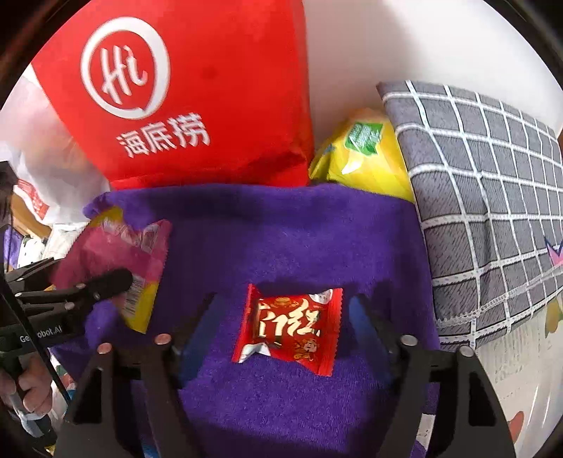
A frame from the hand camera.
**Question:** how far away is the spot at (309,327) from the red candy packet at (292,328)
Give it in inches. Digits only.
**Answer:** 0.4

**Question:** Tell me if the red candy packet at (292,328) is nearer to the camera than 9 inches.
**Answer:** Yes

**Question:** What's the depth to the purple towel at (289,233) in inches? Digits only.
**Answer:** 6.5

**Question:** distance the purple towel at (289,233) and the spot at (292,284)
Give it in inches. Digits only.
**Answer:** 1.6

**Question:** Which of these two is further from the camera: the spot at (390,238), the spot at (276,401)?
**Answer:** spot at (390,238)

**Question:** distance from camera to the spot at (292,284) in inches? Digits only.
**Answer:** 5.9

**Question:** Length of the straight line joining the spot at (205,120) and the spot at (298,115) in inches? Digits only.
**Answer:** 2.4

